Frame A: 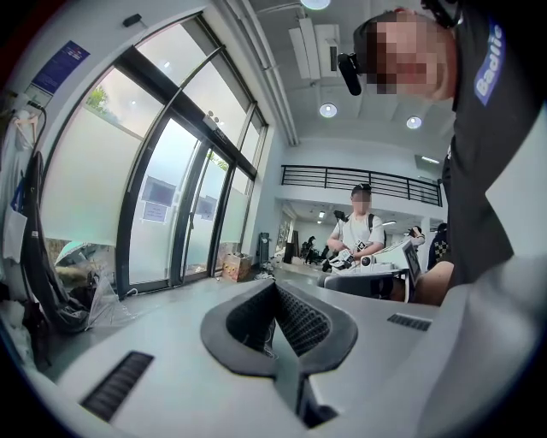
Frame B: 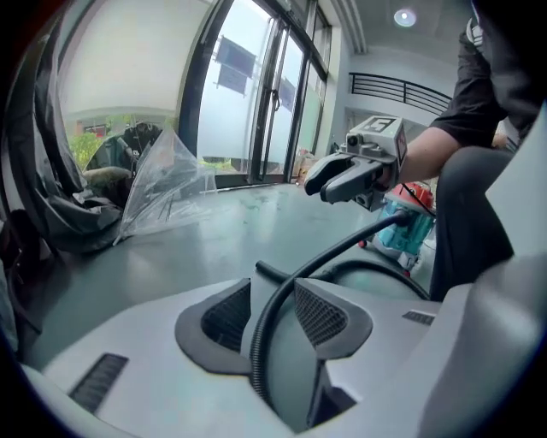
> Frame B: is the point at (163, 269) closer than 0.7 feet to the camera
no
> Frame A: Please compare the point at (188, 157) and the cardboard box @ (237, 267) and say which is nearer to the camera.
the point at (188, 157)
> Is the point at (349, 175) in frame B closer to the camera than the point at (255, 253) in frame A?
yes
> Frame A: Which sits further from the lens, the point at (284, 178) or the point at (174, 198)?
the point at (284, 178)
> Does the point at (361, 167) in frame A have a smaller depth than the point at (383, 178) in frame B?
no
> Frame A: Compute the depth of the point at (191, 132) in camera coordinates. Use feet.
5.1 feet
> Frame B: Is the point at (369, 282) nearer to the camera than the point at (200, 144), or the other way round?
the point at (369, 282)
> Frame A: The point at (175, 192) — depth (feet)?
5.1 feet
